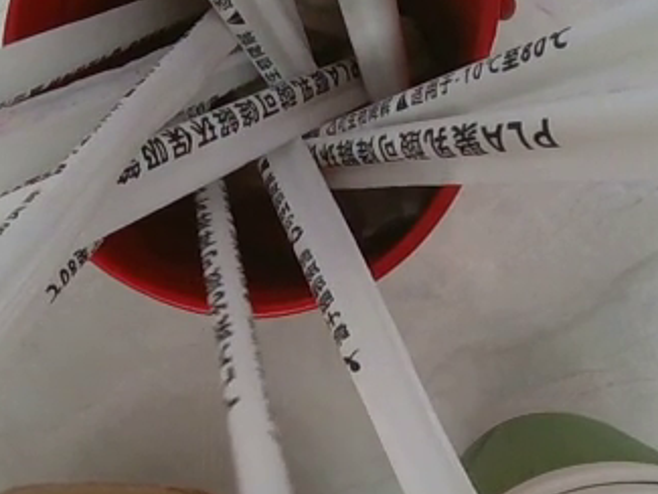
(1) Which of these is closer to the viewer: the white straws located at column 464, row 142 or the spot at pixel column 104, row 345? Use a full sentence.
Solution: Of the white straws located at column 464, row 142 and the spot at pixel column 104, row 345, the one in front from the camera's view is the white straws located at column 464, row 142.
(2) Let me check the distance from the spot at pixel column 446, row 181 to the white straws located at column 464, row 142. Roughly is fine. Use a full sentence.
Solution: The straight-line distance between the spot at pixel column 446, row 181 and the white straws located at column 464, row 142 is 1 cm.
(3) Are the camera and the spot at pixel column 173, row 478 more than 10 cm apart? Write 1 for yes and 0 for no.
Solution: 1
(4) quick q: the spot at pixel column 359, row 71 farther from cam than the spot at pixel column 169, row 397? Write 1 for yes and 0 for no.
Solution: 0
(5) Tell me if the spot at pixel column 446, row 181 is nearer to the camera than 30 cm. Write 1 for yes and 0 for no.
Solution: 1
(6) distance from camera to the spot at pixel column 434, row 284? Roughly is fine. Use a full sentence.
Solution: The spot at pixel column 434, row 284 is at a depth of 26 cm.
